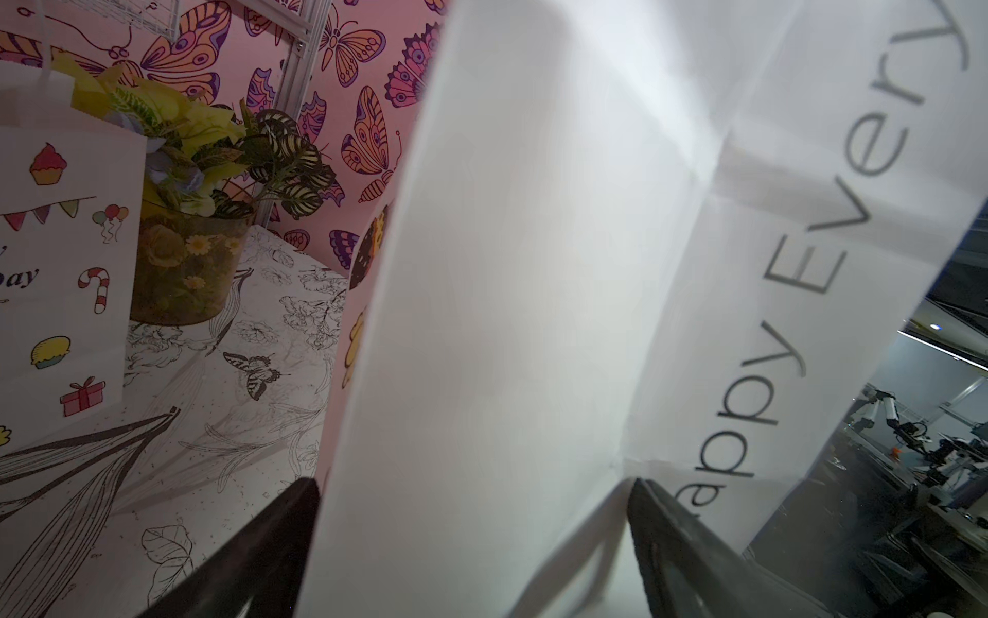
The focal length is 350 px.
Q: Does the end effector have to travel left to line up with the printed paper bag @ (70,159)?
Options: Yes | No
A: Yes
Q: Still short of the printed paper bag @ (70,159) after the jaws advance 10 in straight ahead?
Options: Yes | No
A: No
